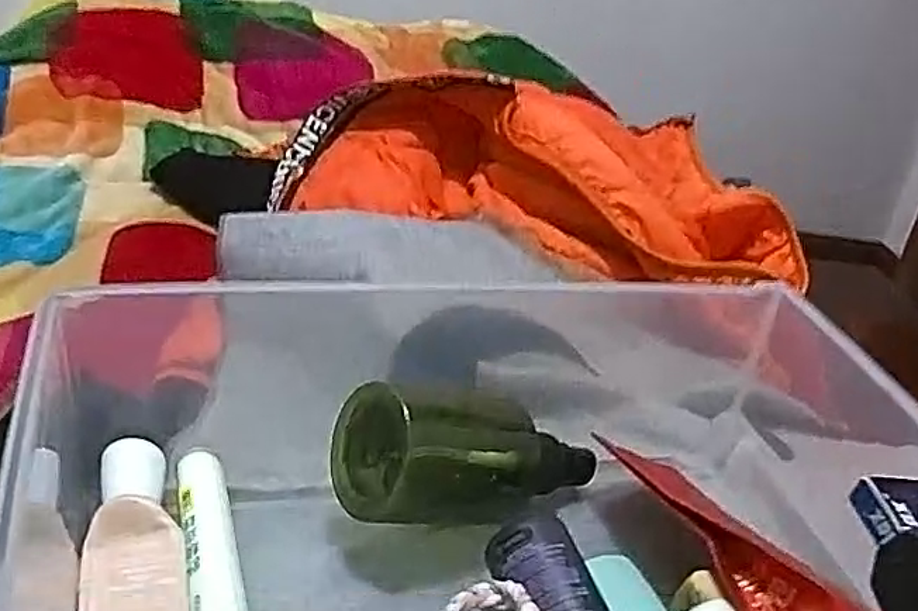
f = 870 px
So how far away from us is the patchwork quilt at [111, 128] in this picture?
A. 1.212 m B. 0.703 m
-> B
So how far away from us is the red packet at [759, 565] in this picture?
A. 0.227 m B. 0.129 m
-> A
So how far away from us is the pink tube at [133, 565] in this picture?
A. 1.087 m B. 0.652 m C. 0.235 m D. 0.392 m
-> C
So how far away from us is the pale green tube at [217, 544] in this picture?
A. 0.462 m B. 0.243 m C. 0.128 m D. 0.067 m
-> B
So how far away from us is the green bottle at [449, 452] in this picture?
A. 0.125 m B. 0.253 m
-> B
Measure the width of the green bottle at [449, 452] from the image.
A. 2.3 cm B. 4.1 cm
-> B
